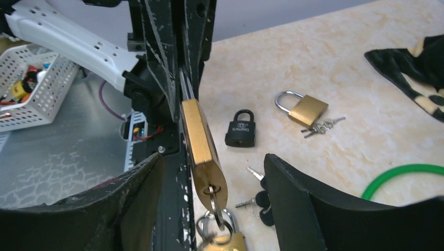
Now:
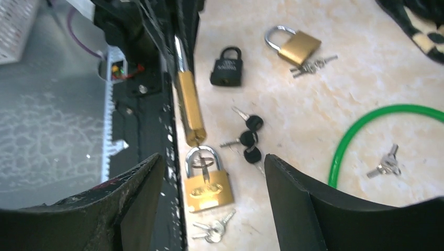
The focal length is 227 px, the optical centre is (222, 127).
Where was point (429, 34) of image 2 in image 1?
[430, 97]
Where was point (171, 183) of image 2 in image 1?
[186, 246]
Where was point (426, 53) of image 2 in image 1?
[431, 114]
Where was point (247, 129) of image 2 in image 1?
[262, 189]
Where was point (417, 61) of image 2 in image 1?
[424, 122]
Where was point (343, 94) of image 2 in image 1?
[355, 154]
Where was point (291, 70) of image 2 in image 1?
[302, 131]
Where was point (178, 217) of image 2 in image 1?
out of view
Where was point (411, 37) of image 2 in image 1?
[414, 100]
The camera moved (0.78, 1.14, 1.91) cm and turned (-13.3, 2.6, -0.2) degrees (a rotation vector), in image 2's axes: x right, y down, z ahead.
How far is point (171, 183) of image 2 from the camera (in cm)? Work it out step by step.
In image 1: (186, 246)
Lens distortion: small
With the camera's turn undone = (186, 246) rotated by (13.3, -2.6, 0.2) degrees = (179, 186)
Shift in x = 179 − 171 = 8 px, too small to triangulate
Estimated depth ≈ 36.2 cm
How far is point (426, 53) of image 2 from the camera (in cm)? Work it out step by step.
In image 1: (431, 114)
Lens distortion: small
With the camera's turn undone = (431, 114) rotated by (13.3, -2.6, 0.2) degrees = (421, 62)
Shift in y = 62 − 53 = 9 px, too small to triangulate
Estimated depth ≈ 38.5 cm
